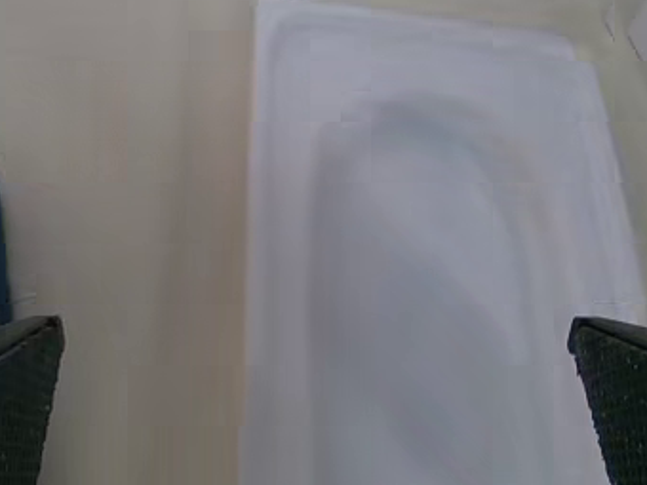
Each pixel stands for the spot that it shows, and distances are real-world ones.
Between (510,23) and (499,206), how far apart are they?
69 millimetres

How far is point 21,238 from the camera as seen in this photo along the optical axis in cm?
16.5

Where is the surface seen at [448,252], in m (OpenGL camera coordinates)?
(0.030, -0.002, -0.186)

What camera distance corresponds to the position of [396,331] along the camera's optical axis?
0.561ft

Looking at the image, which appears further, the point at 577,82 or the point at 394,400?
the point at 577,82

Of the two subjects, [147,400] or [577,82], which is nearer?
[147,400]

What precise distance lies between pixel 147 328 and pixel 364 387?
0.048 meters

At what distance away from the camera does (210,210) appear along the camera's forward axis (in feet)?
0.584

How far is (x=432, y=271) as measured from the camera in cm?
18.2

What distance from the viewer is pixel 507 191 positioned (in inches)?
7.91

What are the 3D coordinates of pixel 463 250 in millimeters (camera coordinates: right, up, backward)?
(34, -2, -188)

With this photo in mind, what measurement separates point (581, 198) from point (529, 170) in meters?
0.015

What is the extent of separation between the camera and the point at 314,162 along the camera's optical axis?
0.628ft

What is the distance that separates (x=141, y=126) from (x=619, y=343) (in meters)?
0.131

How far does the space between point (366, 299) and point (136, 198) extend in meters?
0.059

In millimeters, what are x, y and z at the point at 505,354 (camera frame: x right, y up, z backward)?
(41, -26, -174)

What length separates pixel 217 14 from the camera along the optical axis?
0.697 feet

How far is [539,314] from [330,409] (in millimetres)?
58

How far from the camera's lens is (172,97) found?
0.194 meters

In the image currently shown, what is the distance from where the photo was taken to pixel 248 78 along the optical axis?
0.202 metres

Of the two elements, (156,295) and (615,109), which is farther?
(615,109)
